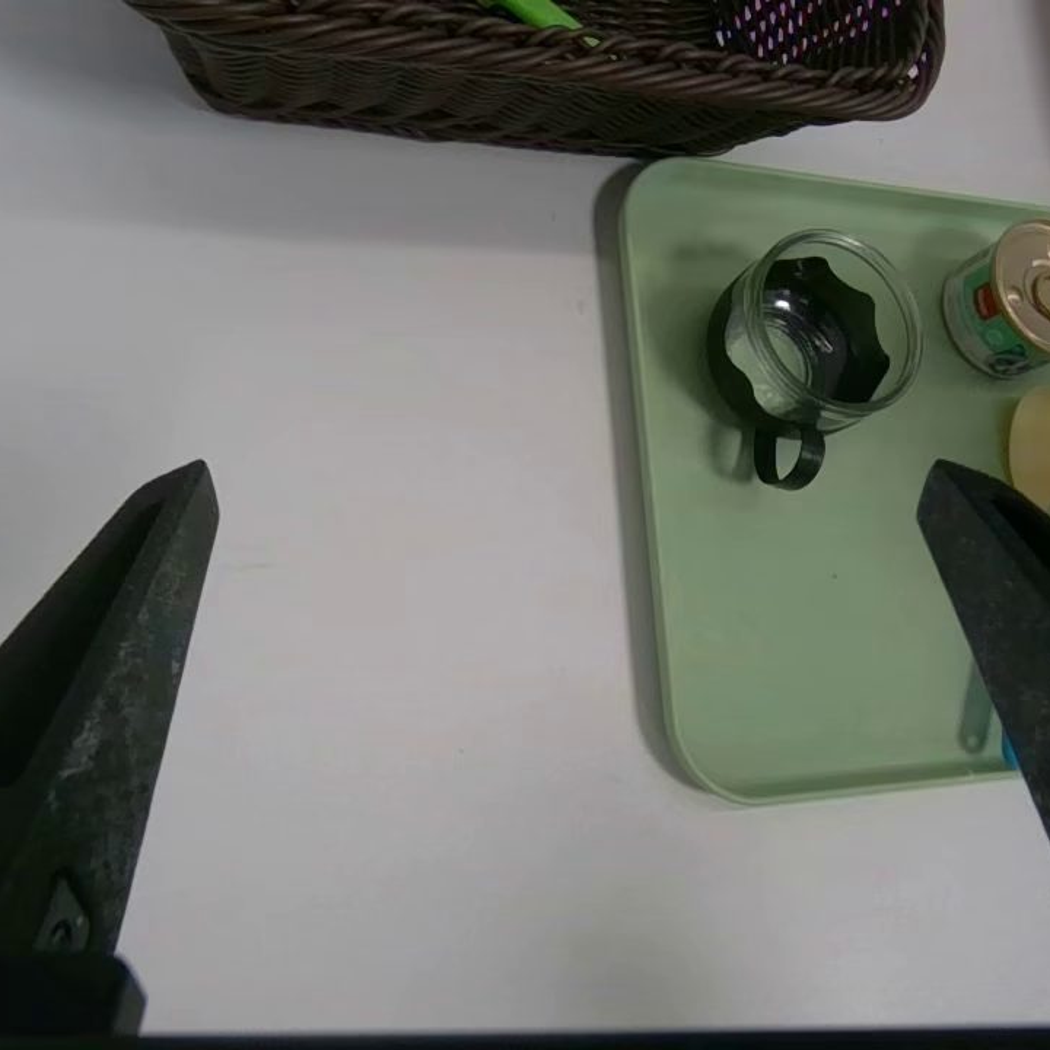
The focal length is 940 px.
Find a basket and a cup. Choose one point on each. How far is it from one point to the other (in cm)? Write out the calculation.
Basket: pixel (632, 85), depth ≈ 30.0 cm
Cup: pixel (813, 337), depth ≈ 39.3 cm
Gap across the image ≈ 11.0 cm
Depth gap = 39.3 - 30.0 = 9.3 cm
Total distance = sqrt(gap across the image^2 + depth gap^2) = sqrt(11.0^2 + 9.3^2) = 14.4 cm
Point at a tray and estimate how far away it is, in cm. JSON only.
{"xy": [799, 592], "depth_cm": 38.3}
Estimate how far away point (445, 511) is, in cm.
35.0
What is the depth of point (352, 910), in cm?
31.2
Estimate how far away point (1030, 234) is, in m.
0.42
